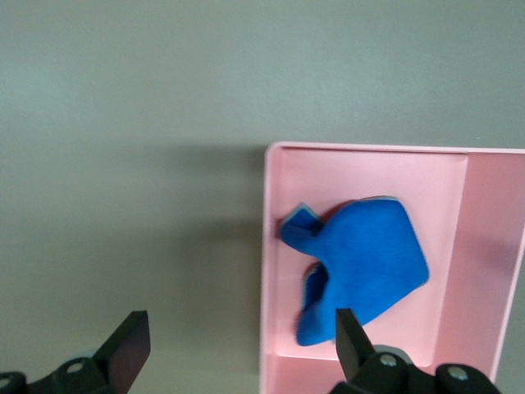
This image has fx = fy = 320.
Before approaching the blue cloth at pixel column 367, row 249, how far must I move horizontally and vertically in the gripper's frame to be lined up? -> 13.4 centimetres right and 2.6 centimetres down
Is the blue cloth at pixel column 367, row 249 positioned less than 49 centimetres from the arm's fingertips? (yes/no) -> yes
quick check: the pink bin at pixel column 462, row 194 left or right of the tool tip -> right
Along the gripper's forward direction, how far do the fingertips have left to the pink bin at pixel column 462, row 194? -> 22.8 centimetres
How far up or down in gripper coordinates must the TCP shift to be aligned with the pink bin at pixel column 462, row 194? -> 3.7 centimetres up
